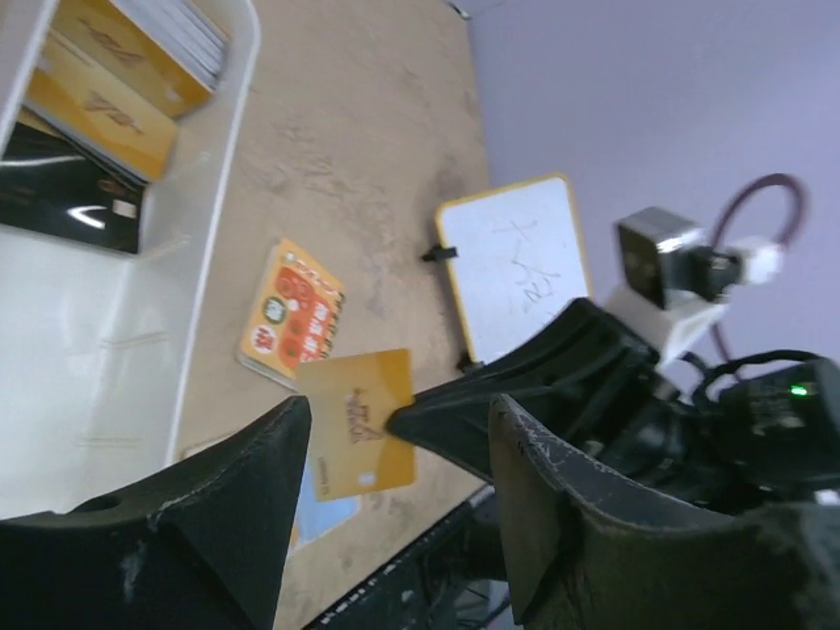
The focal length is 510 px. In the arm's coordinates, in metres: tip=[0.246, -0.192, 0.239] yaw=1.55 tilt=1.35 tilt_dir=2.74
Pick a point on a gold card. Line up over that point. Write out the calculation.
Gold card: at (355, 393)
Where the gripper would land: (34, 436)
Offset right in the picture ≈ 0.064 m
Offset up in the picture ≈ 0.018 m
Picture right, in the arm's axes = (cos(yaw), sin(yaw)) = (cos(1.55), sin(1.55)) = (0.021, 1.000)
Picture up, in the arm's axes = (-sin(yaw), cos(yaw)) = (-1.000, 0.021)
Move = offset right * picture right + offset up * picture up = 0.064 * (0.021, 1.000) + 0.018 * (-1.000, 0.021) = (-0.017, 0.064) m
Target = tip + move = (0.246, -0.192) + (-0.017, 0.064) = (0.229, -0.128) m
Length of the move = sqrt((-0.017)^2 + 0.064^2) = 0.066 m
Lined up before moving (within 0.02 m)? 0.066 >= 0.02, so no
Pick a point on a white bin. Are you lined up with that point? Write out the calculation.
White bin: at (97, 324)
Where the gripper would land: (34, 436)
Offset right in the picture ≈ 0.018 m
Offset up in the picture ≈ 0.063 m
Picture right, in the arm's axes = (cos(yaw), sin(yaw)) = (cos(1.55), sin(1.55)) = (0.021, 1.000)
Picture up, in the arm's axes = (-sin(yaw), cos(yaw)) = (-1.000, 0.021)
Move = offset right * picture right + offset up * picture up = 0.018 * (0.021, 1.000) + 0.063 * (-1.000, 0.021) = (-0.063, 0.019) m
Target = tip + move = (0.246, -0.192) + (-0.063, 0.019) = (0.183, -0.173) m
Length of the move = sqrt((-0.063)^2 + 0.019^2) = 0.066 m
Lined up (within 0.02 m)? 0.066 >= 0.02, so no
